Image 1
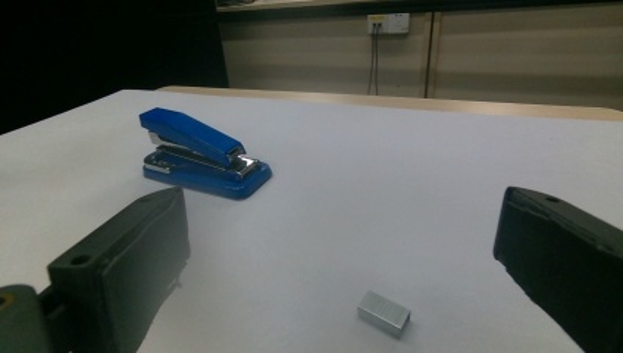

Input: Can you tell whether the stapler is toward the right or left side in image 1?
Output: left
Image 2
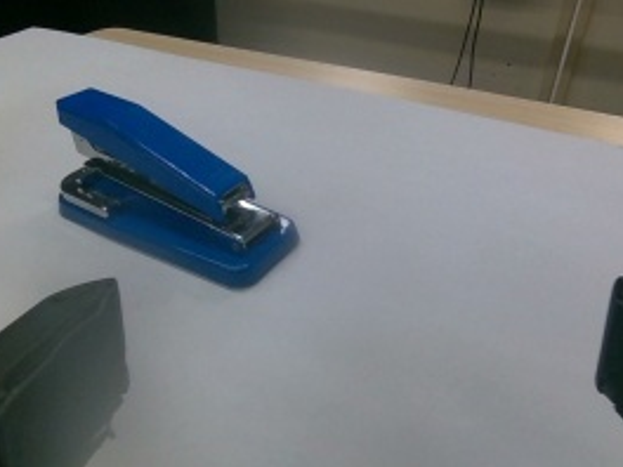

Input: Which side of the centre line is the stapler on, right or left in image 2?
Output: left
